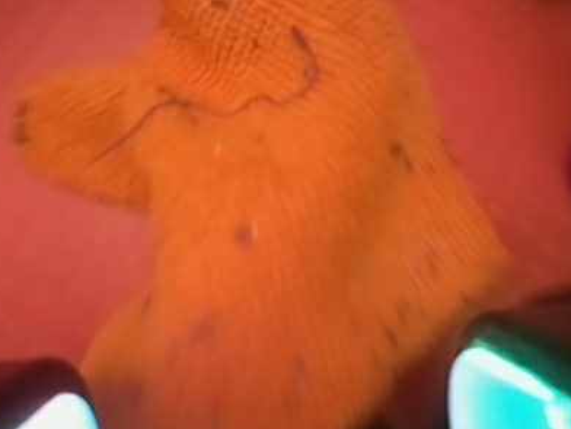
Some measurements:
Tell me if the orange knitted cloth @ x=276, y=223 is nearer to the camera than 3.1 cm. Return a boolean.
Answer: False
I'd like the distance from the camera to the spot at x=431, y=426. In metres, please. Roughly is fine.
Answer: It's 0.11 m away.
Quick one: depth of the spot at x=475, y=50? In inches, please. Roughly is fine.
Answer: The depth is 5 in.
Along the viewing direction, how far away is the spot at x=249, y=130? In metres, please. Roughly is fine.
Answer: It's roughly 0.08 m from the lens.
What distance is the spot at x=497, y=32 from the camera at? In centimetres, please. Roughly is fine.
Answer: 13 cm or so.
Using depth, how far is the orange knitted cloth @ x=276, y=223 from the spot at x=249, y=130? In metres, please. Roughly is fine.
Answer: Close to 0.02 m.
